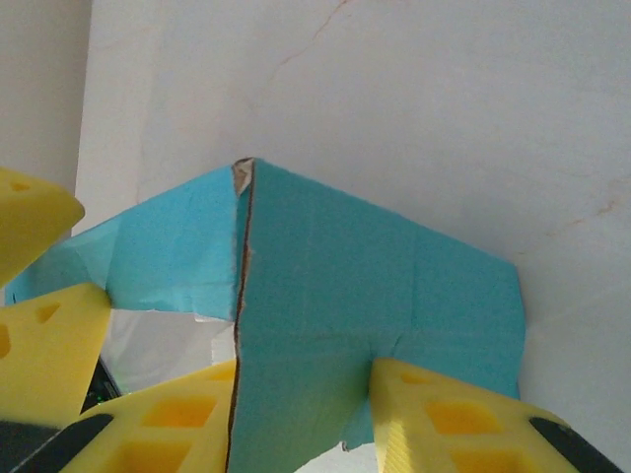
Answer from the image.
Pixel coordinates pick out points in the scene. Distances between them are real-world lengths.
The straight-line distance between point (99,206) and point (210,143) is 25 centimetres.
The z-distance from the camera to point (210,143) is 29 centimetres.
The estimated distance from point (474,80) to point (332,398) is 14 centimetres.
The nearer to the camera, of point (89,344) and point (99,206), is point (89,344).
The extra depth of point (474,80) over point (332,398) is 8 centimetres.
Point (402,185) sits 18 centimetres from the camera.
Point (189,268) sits 8 centimetres from the camera.
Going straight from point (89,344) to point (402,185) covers 14 centimetres.
